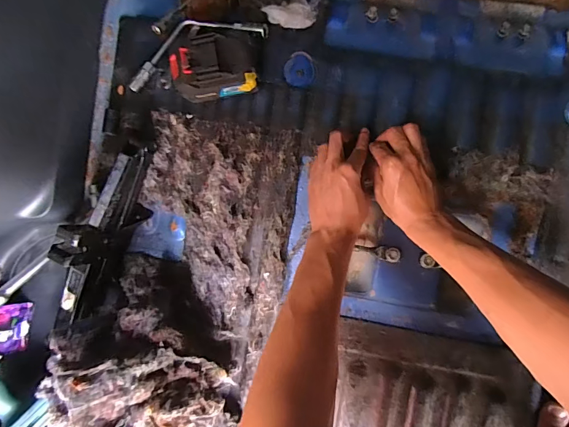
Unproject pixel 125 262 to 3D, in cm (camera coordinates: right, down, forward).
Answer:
(-24.6, 7.7, 60.4)

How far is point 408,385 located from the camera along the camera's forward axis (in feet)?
1.736

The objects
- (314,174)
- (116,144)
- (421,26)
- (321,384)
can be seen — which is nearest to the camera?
(321,384)

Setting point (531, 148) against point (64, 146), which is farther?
point (64, 146)

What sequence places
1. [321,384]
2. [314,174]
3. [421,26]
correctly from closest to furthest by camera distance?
[321,384]
[314,174]
[421,26]

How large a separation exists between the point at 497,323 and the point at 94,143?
620 mm

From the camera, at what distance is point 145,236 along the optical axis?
60.6 cm

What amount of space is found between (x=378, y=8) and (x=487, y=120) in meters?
0.239

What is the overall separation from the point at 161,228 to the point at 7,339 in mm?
277

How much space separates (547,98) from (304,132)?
1.186 ft

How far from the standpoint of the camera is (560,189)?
48.3 cm

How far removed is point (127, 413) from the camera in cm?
47.4

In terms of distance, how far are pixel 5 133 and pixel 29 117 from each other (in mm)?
38

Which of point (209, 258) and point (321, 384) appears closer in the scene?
point (321, 384)

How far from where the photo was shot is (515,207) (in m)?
0.499

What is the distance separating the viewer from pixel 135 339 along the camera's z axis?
0.507 metres

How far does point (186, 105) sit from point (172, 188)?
0.429 feet

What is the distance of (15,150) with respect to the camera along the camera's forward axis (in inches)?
20.47

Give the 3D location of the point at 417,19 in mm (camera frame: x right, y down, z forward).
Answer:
(208, -304, 551)

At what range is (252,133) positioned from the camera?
1.844 ft

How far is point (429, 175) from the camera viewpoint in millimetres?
457

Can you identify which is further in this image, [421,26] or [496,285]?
[421,26]

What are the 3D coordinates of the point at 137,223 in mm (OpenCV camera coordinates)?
(-228, 16, 606)
